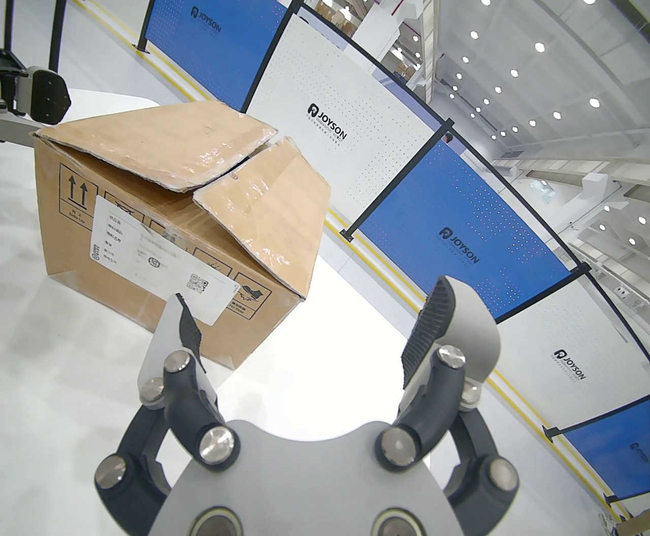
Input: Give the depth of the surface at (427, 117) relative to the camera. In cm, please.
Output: The surface at (427, 117) sits about 174.1cm away.
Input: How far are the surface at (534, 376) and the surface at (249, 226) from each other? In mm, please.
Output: About 2962mm.
